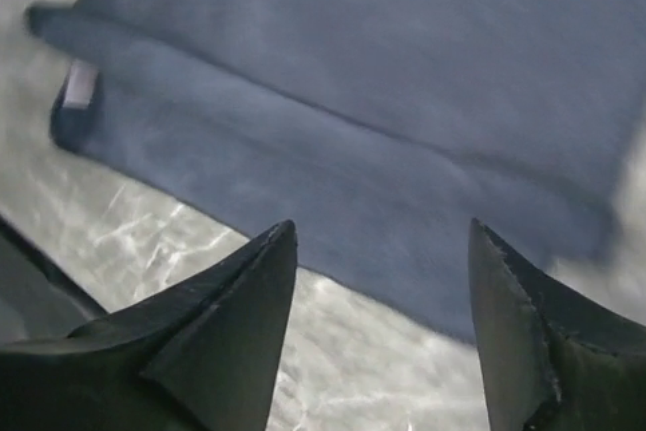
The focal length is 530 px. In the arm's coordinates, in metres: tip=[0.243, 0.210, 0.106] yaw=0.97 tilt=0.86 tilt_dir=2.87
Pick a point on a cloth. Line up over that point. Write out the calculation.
Cloth: at (380, 51)
Spot straight below the gripper: (463, 196)
Offset right in the picture ~ -0.038 m
Offset up in the picture ~ 0.066 m
Picture right, in the arm's axes = (cos(yaw), sin(yaw)) = (cos(0.97), sin(0.97)) = (0.565, 0.825)
Picture up, in the arm's axes = (-sin(yaw), cos(yaw)) = (-0.825, 0.565)
Move = offset right * picture right + offset up * picture up = -0.038 * (0.565, 0.825) + 0.066 * (-0.825, 0.565) = (-0.076, 0.006) m
Target = tip + move = (0.243, 0.210) + (-0.076, 0.006) = (0.167, 0.216) m
Distance to move = sqrt((-0.076)**2 + 0.006**2) = 0.076 m
Already lined up (within 0.02 m)? 0.076 >= 0.02, so no
